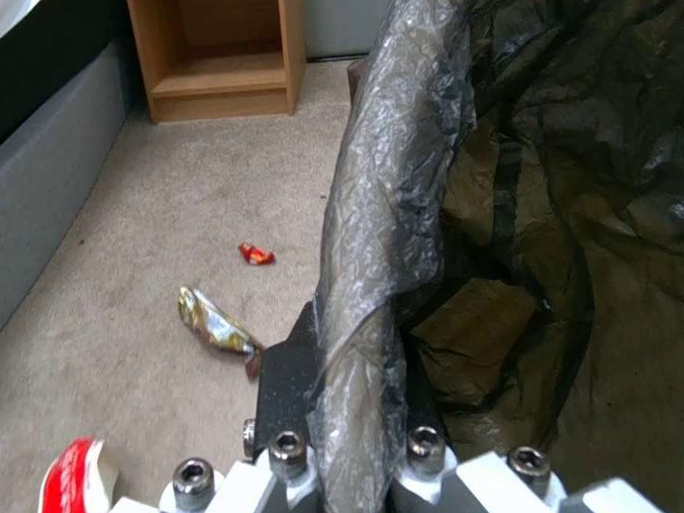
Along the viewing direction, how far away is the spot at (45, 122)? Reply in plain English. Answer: About 76.3 cm from the camera.
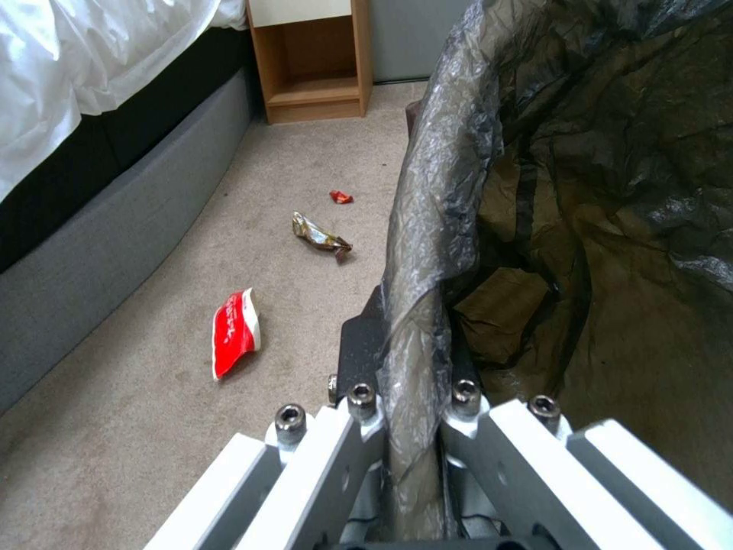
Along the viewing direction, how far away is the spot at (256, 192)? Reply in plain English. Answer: About 93.9 cm from the camera.
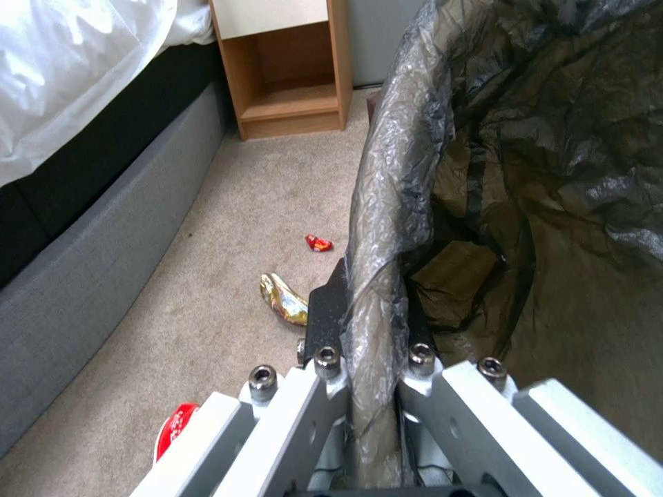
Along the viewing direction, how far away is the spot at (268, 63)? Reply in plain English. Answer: About 121.5 cm from the camera.
